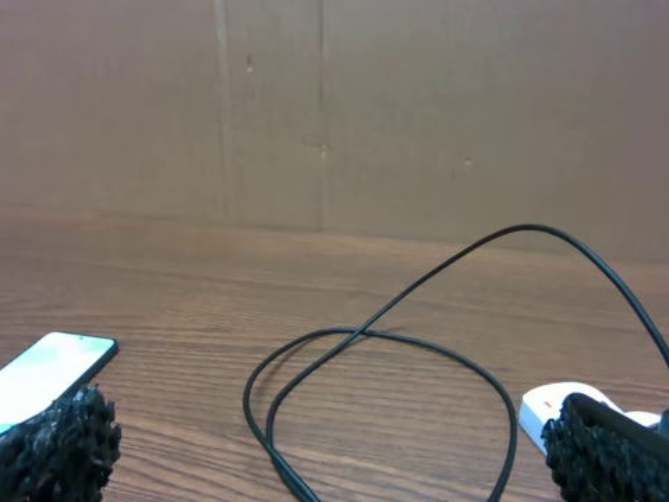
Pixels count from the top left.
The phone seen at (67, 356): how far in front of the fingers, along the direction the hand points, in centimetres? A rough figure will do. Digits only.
24
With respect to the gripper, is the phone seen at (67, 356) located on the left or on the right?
left
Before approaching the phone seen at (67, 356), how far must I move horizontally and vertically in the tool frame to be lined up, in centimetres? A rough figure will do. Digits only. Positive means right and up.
-24, -17
